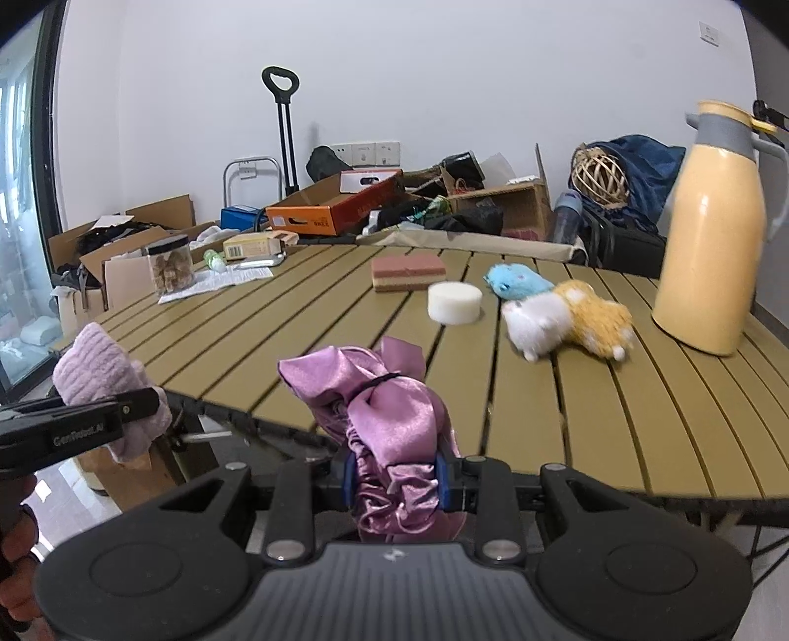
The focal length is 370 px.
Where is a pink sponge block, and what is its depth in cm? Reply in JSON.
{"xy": [409, 272], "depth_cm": 48.9}
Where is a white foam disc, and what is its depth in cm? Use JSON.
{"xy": [454, 302], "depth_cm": 39.8}
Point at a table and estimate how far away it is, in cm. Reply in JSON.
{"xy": [616, 419], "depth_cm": 25.5}
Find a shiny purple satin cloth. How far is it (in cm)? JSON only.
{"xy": [385, 409], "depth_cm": 12.6}
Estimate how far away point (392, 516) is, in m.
0.11
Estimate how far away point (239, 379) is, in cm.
32.2
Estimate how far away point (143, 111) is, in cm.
119.7
